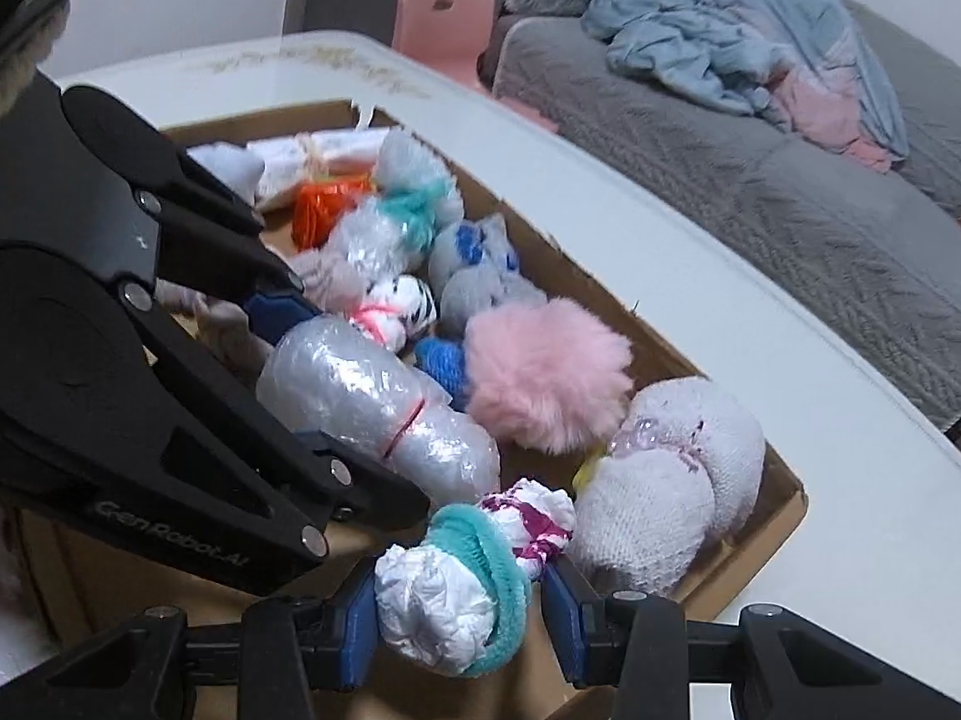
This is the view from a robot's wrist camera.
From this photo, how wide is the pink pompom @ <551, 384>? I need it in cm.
5 cm
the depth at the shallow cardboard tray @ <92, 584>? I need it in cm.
16 cm
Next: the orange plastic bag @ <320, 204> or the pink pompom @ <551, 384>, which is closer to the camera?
the pink pompom
